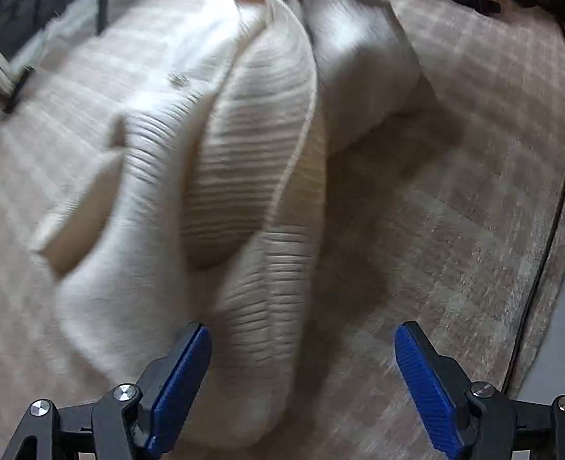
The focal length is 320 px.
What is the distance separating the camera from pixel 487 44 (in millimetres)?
256

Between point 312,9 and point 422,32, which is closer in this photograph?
point 312,9

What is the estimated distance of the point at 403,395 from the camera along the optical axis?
16.3 cm

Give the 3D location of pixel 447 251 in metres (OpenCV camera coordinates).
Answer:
(0.108, 0.014, 0.190)

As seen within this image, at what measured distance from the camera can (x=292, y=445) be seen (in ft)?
0.53

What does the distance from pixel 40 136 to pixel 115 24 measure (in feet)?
0.64

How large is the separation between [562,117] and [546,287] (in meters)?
0.19

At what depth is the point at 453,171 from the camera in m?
0.21

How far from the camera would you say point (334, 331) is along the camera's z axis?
18.3 cm

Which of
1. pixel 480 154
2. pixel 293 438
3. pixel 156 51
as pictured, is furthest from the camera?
pixel 156 51

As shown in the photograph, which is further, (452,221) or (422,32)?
(422,32)

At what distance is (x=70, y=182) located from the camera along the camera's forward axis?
0.25m

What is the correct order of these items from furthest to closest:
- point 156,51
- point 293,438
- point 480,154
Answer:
point 156,51 → point 480,154 → point 293,438

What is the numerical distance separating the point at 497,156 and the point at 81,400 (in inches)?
14.79

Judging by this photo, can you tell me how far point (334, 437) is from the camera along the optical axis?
6.28 inches

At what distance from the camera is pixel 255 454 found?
16.0 cm

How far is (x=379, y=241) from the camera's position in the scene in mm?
197

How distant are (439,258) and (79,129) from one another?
0.34m

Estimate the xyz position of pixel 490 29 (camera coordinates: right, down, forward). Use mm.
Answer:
(244, -245, 266)

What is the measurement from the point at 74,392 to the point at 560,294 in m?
0.37

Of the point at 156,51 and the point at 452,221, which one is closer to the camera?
the point at 452,221

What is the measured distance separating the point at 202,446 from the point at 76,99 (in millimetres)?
362

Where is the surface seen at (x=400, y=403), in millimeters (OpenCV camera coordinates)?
(69, 104, 162)
